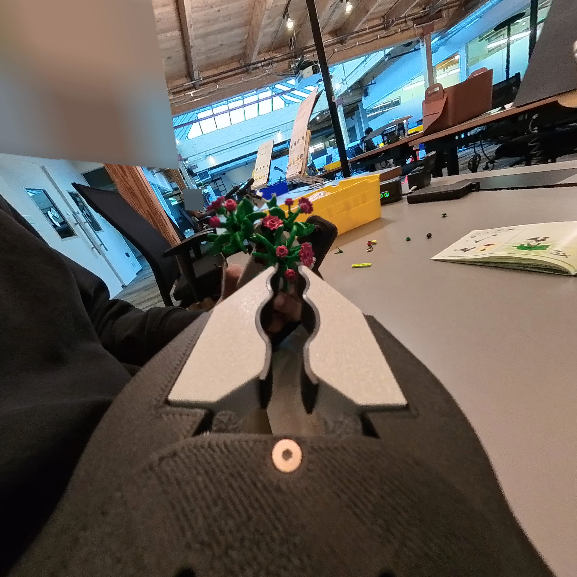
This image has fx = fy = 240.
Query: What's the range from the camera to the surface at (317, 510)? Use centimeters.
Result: 4.3 centimeters
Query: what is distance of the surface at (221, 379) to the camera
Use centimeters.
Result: 6.9 centimeters
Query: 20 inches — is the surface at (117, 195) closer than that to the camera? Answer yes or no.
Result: no
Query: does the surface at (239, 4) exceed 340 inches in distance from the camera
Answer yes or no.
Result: no
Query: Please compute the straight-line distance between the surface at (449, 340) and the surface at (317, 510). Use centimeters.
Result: 21.5 centimeters
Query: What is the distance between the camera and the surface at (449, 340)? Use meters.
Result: 0.210 meters
